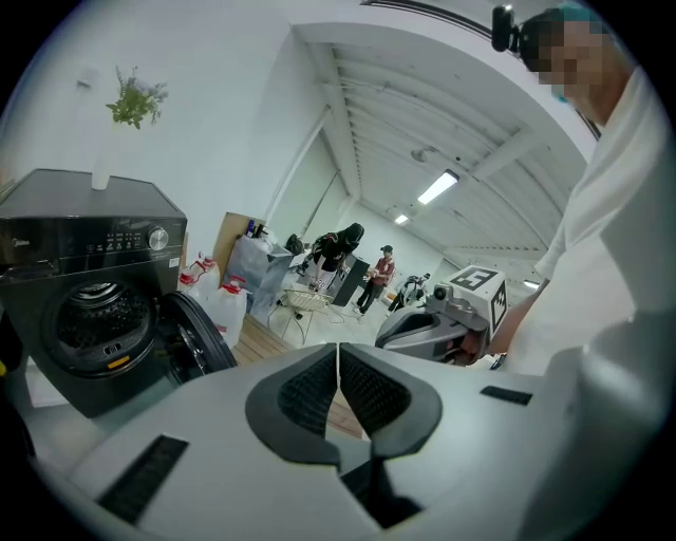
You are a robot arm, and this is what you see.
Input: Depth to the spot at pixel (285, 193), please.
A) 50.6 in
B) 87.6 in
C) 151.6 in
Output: B
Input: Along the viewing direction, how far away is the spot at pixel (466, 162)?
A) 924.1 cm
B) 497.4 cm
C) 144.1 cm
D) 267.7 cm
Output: C
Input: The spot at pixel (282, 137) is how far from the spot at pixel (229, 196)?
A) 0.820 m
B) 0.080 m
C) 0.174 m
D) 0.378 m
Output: A
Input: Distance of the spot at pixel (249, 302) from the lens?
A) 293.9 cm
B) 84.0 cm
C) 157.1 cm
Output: C
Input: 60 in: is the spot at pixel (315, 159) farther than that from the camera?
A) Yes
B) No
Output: A
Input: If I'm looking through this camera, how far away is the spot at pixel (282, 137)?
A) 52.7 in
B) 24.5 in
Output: A
